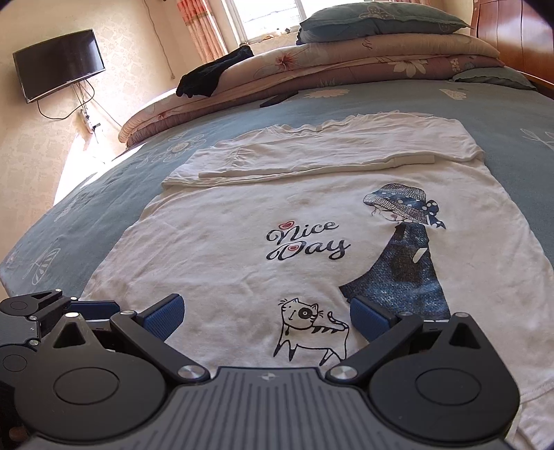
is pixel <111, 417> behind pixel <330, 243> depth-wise no
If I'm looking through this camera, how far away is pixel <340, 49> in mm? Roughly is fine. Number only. 741
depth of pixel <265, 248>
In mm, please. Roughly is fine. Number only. 222
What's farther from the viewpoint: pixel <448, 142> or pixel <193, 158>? pixel <193, 158>
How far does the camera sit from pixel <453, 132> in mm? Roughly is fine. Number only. 273
